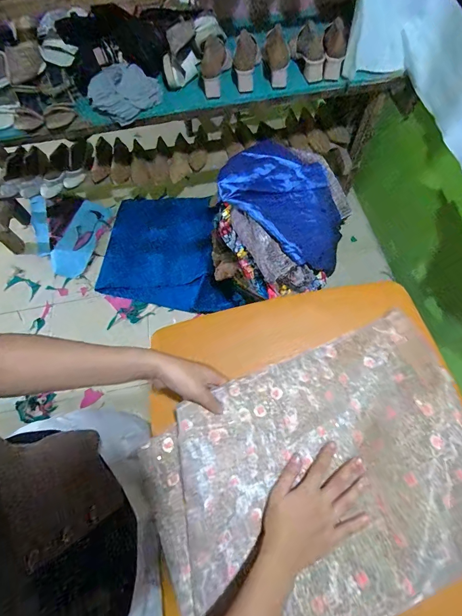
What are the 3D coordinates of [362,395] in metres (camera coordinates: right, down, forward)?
(0.197, 0.126, 0.491)

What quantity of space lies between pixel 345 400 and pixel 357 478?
0.10 metres

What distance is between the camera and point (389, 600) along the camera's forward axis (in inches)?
15.58

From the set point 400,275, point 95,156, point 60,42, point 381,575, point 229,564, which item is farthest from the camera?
point 95,156

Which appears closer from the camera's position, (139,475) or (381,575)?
(381,575)

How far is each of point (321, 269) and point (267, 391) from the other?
476 mm

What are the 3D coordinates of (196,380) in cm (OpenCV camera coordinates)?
(-4.7, 9.5, 45.8)

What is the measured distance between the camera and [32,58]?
2.823 ft

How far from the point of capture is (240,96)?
906mm

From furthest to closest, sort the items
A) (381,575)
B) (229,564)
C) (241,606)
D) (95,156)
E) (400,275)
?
(95,156) > (400,275) > (229,564) > (381,575) > (241,606)

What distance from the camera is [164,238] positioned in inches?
57.31

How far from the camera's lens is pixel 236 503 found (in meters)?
0.45

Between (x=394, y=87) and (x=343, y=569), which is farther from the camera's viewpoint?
(x=394, y=87)

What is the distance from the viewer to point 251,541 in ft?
1.46

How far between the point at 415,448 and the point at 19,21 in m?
1.34

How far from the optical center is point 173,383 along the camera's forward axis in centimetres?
44.9

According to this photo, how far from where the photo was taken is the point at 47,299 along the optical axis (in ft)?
4.58

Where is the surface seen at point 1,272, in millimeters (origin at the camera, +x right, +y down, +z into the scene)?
(-995, -169, 1428)

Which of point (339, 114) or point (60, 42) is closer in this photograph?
point (60, 42)

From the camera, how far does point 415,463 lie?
414mm

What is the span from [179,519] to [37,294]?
125.9cm

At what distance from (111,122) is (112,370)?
2.736 feet

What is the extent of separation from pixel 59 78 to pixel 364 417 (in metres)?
1.18
